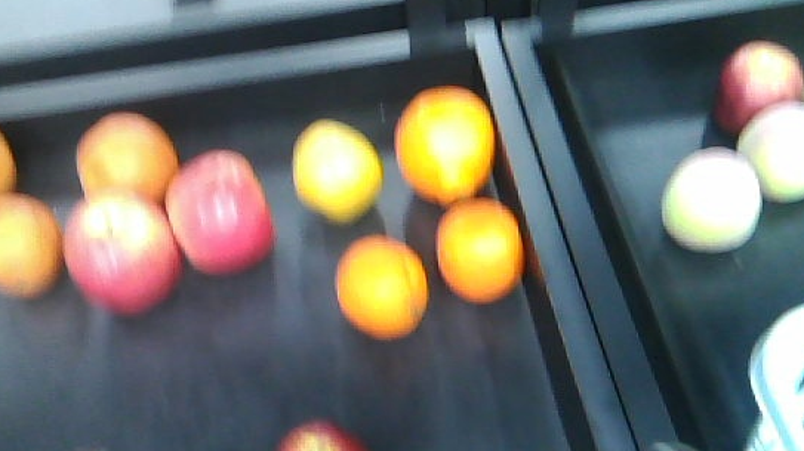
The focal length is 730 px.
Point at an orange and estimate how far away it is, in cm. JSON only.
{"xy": [379, 274], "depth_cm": 57.8}
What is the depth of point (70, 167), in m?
0.786
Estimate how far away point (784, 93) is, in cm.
67.0
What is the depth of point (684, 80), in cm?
77.4
